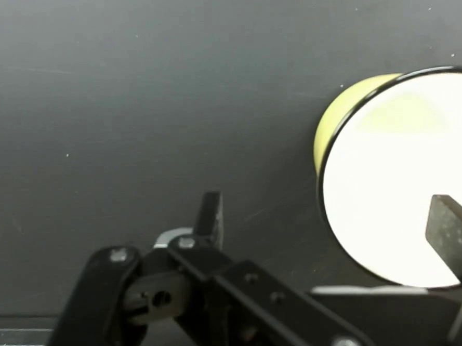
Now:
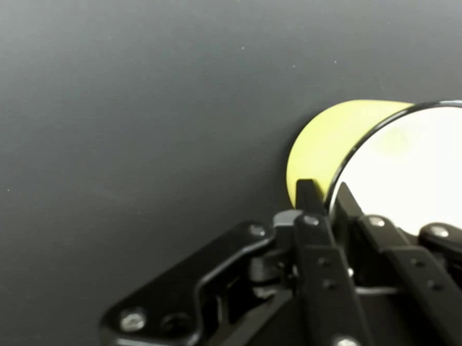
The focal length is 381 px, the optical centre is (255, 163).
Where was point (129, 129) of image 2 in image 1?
out of view
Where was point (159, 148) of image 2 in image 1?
out of view
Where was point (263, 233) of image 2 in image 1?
on the gripper
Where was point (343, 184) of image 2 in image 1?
moved
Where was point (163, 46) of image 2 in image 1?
out of view
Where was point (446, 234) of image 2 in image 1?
on the gripper
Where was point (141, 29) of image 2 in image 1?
out of view
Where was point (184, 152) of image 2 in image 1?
out of view
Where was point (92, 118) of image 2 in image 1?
out of view
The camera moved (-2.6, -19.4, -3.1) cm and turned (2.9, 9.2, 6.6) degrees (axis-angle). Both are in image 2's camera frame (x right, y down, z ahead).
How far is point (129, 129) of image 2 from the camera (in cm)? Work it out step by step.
Same point in image 1: out of view, so can't triangulate
Depth by eye ≈ 22.0 cm
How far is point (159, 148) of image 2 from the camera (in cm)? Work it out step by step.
Same point in image 1: out of view, so can't triangulate
Depth by eye ≈ 22.4 cm
